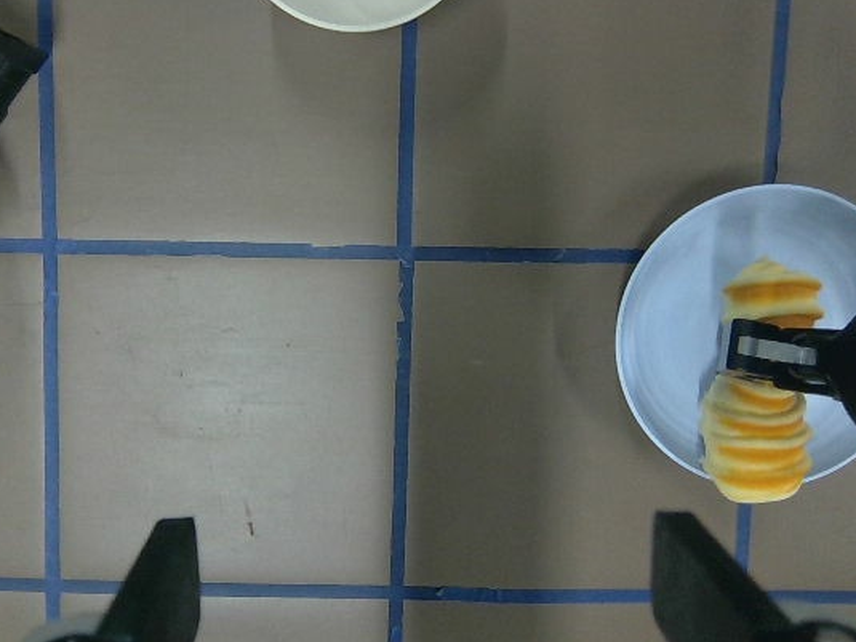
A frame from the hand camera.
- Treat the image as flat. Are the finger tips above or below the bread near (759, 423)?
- below
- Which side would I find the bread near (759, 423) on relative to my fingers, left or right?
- right
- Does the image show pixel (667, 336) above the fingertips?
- yes
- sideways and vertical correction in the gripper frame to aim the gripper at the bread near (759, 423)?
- right: 23 cm / down: 7 cm
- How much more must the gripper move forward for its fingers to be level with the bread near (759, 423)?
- 29 cm
